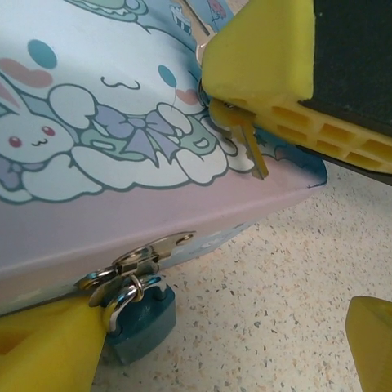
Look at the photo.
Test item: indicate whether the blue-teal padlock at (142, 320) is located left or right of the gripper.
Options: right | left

left

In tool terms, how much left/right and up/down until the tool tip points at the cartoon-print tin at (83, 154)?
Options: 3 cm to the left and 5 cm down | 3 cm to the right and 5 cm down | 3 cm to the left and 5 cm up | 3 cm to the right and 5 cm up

3 cm to the left and 5 cm up

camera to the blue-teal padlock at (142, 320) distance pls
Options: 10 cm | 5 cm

10 cm

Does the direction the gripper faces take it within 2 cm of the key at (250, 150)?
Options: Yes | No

No

